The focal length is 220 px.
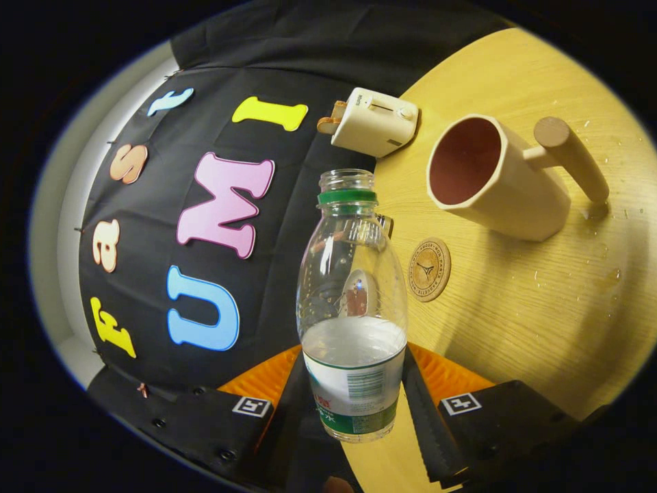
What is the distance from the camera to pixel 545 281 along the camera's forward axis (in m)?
0.16

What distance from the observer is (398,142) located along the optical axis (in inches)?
19.08

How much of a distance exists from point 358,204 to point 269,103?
0.92 meters

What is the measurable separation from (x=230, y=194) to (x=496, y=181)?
702 mm

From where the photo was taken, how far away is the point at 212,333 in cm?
62.8

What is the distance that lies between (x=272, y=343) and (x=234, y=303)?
19.2cm

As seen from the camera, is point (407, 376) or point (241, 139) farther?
point (241, 139)

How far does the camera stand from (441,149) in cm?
19.3

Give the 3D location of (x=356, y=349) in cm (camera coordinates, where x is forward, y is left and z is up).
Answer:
(9.6, -1.2, -5.7)

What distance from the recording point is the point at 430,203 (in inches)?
14.84

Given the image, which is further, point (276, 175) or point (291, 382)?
point (276, 175)

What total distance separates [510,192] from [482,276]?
0.530ft

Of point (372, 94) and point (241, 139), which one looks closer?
point (372, 94)

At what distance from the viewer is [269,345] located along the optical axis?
656 mm

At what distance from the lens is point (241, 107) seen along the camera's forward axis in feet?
2.25

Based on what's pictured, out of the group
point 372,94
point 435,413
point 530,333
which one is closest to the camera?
point 435,413

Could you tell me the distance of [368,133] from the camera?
0.46 meters

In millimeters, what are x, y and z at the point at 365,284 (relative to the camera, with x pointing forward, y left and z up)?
(100, -17, -20)

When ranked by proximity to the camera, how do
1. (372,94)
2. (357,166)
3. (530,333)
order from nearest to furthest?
(530,333) → (372,94) → (357,166)

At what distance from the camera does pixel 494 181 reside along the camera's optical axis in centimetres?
12.2

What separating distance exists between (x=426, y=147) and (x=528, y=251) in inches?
14.12

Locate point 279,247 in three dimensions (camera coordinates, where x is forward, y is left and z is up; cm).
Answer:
(67.1, 14.9, -0.3)

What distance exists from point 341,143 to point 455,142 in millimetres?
408
